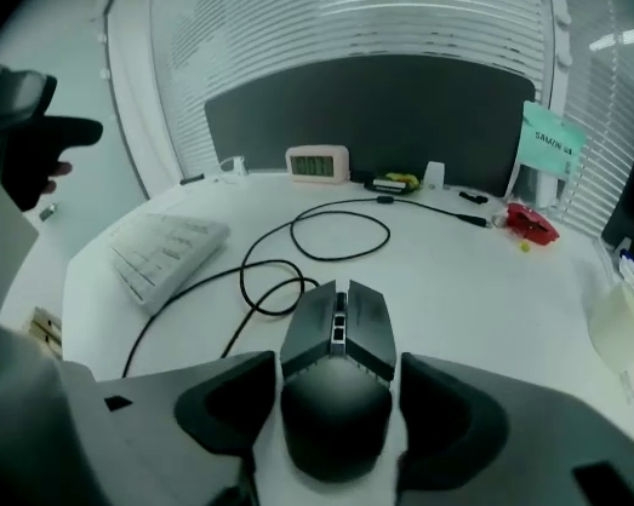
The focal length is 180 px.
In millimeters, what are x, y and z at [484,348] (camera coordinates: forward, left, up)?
(97, -127, -73)

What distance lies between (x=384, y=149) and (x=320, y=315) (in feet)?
1.20

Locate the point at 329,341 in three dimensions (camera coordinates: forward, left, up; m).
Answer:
(0.092, -0.006, -0.048)

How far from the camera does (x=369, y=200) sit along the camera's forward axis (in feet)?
0.98

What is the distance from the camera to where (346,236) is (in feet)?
0.74

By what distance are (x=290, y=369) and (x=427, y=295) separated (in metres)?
0.13

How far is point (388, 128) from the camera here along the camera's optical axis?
1.012 feet

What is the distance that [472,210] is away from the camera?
0.826 ft

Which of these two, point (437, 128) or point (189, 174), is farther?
point (189, 174)

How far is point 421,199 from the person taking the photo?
0.955 feet

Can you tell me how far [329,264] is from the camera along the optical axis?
7.45 inches

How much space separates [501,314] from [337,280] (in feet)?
0.52

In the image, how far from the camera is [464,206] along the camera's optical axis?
0.858 feet

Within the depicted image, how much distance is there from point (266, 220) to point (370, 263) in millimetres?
174

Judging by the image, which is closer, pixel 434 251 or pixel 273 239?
pixel 434 251

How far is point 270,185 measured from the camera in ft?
1.36

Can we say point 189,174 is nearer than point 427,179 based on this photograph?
No

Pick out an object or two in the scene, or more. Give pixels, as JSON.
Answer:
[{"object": "wired computer mouse", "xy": [338, 369]}]
